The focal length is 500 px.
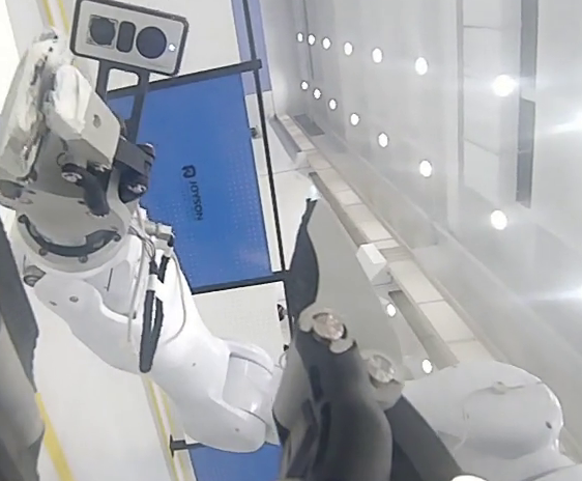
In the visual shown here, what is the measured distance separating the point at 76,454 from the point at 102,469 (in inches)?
15.25

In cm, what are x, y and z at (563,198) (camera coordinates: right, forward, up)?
(240.3, 501.6, 38.4)

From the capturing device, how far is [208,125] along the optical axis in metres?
3.165

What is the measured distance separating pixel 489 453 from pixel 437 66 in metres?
6.460

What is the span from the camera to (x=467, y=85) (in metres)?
5.894

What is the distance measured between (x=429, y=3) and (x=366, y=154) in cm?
232.7

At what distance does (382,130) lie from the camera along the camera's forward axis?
760.8cm

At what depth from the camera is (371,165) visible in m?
7.859

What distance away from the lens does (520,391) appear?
56.1 centimetres

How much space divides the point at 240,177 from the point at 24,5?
5.591 ft

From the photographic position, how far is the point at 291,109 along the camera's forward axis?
8.605 metres

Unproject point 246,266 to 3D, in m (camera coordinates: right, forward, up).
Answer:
(-0.318, 3.691, -0.193)

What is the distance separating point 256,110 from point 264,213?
28.09 inches

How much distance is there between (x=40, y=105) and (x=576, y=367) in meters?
5.676

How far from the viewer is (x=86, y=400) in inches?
99.58

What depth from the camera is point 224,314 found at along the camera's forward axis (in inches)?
151.87

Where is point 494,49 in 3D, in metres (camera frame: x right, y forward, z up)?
(2.065, 5.527, 1.965)

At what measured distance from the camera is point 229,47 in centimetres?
295.8
